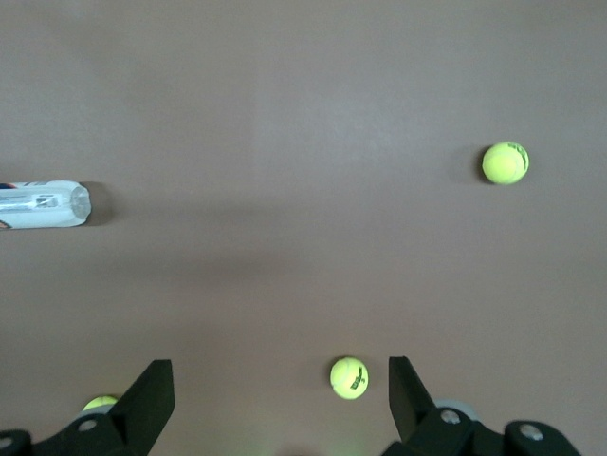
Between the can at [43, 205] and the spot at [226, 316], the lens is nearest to the can at [43, 205].
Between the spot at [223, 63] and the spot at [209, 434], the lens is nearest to the spot at [223, 63].
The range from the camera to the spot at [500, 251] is 657 millimetres.
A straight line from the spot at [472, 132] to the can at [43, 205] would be 697 millimetres long.
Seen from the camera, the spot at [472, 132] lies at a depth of 616 millimetres.
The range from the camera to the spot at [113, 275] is 656 millimetres.
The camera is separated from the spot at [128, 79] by 592 millimetres.
